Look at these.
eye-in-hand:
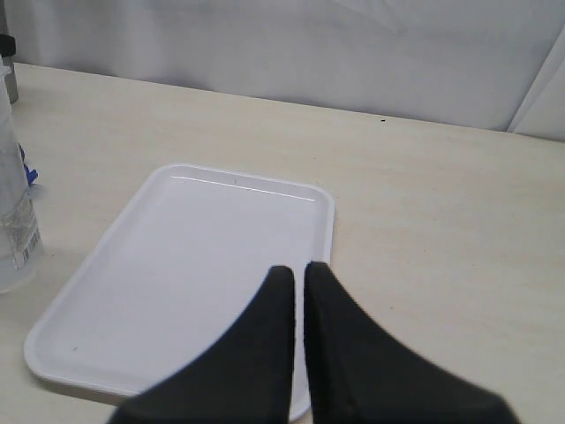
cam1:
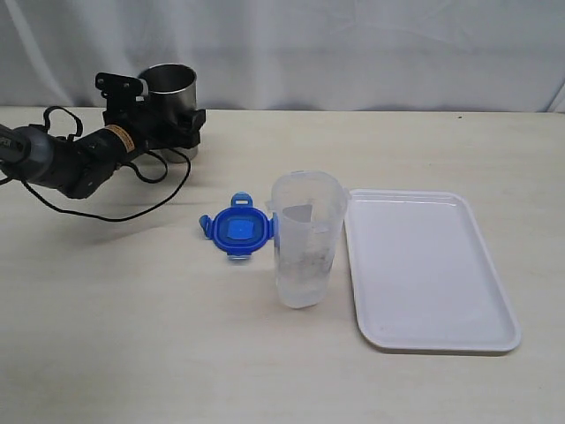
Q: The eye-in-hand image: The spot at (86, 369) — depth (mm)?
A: 293
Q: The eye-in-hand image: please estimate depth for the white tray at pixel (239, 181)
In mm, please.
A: 484
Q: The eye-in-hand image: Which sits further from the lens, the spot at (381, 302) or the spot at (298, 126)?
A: spot at (298, 126)
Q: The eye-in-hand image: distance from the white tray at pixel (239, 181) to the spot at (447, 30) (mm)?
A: 354
